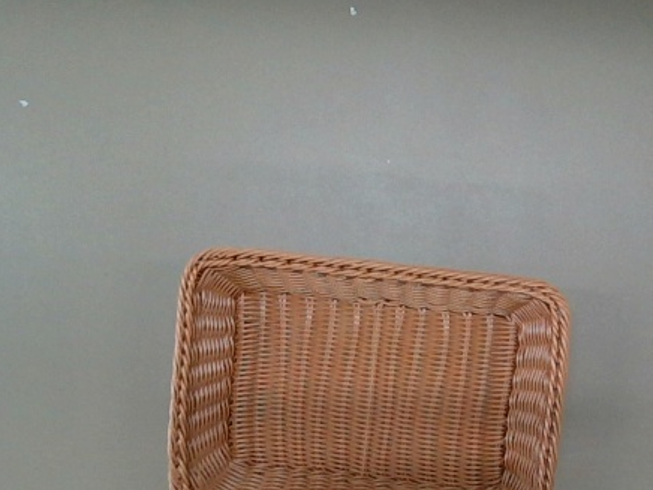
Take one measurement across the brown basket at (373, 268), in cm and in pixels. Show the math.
Physical span ≈ 33.1 cm
Opposite edges: (173, 377), (560, 419)
Apparent span = √((560 - 173)² + (419 - 377)²) = 389 px
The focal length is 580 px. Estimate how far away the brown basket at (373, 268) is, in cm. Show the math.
Distance from the camera = focal length × physical span / apparent span = 580 × 33.1 / 389 = 49.4 cm
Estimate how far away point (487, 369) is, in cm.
57.2
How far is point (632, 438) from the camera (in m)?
0.585
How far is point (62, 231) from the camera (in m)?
0.577
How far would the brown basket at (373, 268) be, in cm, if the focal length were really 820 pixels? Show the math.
Distance from the camera = focal length × physical span / apparent span = 820 × 33.1 / 389 = 69.8 cm
